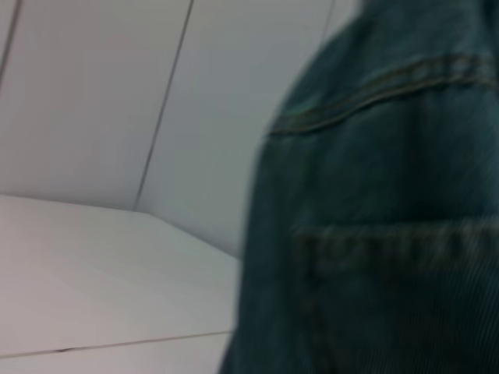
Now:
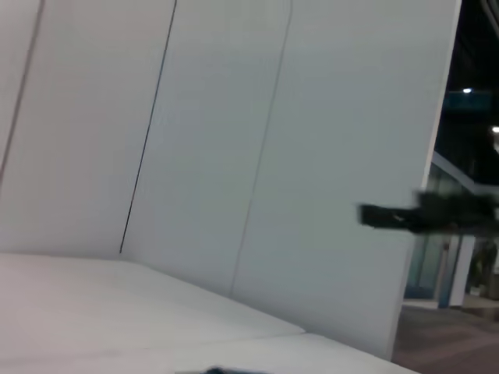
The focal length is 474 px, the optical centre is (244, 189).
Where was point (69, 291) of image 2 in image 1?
[51, 252]
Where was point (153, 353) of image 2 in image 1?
[130, 359]
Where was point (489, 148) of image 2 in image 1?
out of view
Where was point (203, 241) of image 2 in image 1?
[227, 199]
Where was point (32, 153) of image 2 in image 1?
[31, 81]
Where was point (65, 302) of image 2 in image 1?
[39, 268]
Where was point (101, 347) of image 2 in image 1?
[57, 347]
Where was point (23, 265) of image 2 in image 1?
[12, 212]
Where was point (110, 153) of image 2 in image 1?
[126, 88]
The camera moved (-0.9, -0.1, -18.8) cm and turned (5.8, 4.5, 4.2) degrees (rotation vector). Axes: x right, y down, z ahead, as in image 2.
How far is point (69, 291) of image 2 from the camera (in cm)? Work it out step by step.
Match in image 1: (51, 252)
Lens distortion: small
Corrected for the turn = (51, 252) rotated by (-5.8, -4.5, -4.2) degrees = (9, 321)
Shift in x = 9 - 69 = -60 px
Pixels from centre = 9 - 244 = -235 px
Depth = (focal length * move right - pixels from centre * move ahead) / shift = (474 * (-0.9) - (-235) * (-18.8)) / (-60) = (-426.6 - 4418) / (-60) = -4844.6 / (-60) = 80.7 cm
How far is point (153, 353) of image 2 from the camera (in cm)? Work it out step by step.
Match in image 1: (130, 359)
Lens distortion: small
Corrected for the turn = (130, 359) rotated by (-5.8, -4.5, -4.2) degrees = (99, 430)
Shift in y = 430 - 353 = 77 px
Pixels from centre = 430 - 189 = 241 px
Depth = (focal length * move down - pixels from centre * move ahead) / shift = (474 * (-0.1) - 241 * (-18.8)) / 77 = (-47.4 - (-4530.8)) / 77 = 4483.4 / 77 = 58.2 cm
